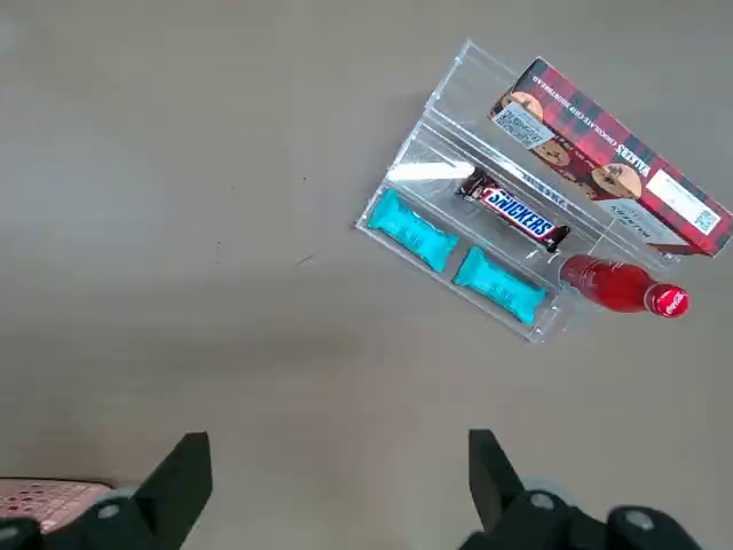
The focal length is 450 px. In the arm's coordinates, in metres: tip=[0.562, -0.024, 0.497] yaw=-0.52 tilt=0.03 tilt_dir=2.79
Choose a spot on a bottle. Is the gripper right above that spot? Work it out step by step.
Bottle: at (616, 285)
Where the gripper would land: (372, 273)
Offset right in the image ≈ 0.249 m
Offset up in the image ≈ 0.010 m (as if seen from straight overhead; perspective puts the point's pixel below the landing spot)
Image right, in the arm's axes = (cos(yaw), sin(yaw)) = (cos(-0.52), sin(-0.52)) = (0.868, -0.497)
Image up, in the arm's axes = (-sin(yaw), cos(yaw)) = (0.497, 0.868)
Move = offset right · image right + offset up · image up = 0.249 · (0.868, -0.497) + 0.010 · (0.497, 0.868) = (0.221, -0.115) m
Goal = tip + move = (0.562, -0.024) + (0.221, -0.115) = (0.783, -0.139) m
Length of the move = √(0.221² + (-0.115)²) = 0.249 m
Lined up (within 0.02 m)? 0.249 ≥ 0.02, so no
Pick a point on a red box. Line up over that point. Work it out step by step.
Red box: at (545, 114)
Where the gripper would land: (372, 273)
Offset right in the image ≈ 0.160 m
Offset up in the image ≈ 0.170 m
Image right, in the arm's axes = (cos(yaw), sin(yaw)) = (cos(-0.52), sin(-0.52)) = (0.868, -0.497)
Image up, in the arm's axes = (-sin(yaw), cos(yaw)) = (0.497, 0.868)
Move = offset right · image right + offset up · image up = 0.160 · (0.868, -0.497) + 0.170 · (0.497, 0.868) = (0.223, 0.068) m
Goal = tip + move = (0.562, -0.024) + (0.223, 0.068) = (0.785, 0.044) m
Length of the move = √(0.223² + 0.068²) = 0.233 m
Lined up to begin with (within 0.02 m)? 0.233 ≥ 0.02, so no
